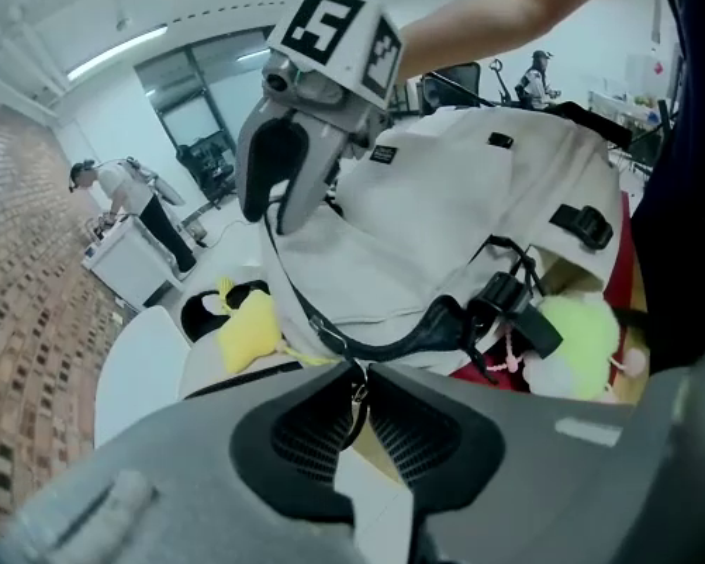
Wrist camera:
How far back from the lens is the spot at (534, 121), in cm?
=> It's roughly 16.5 centimeters from the lens.
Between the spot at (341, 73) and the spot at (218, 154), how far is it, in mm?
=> My estimate is 4102 millimeters.
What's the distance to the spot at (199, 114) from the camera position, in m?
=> Close to 2.352 meters.
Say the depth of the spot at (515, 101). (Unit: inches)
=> I'd say 63.8 inches.
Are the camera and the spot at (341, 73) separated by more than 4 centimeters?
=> yes
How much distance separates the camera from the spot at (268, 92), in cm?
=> Around 12.5 centimeters.
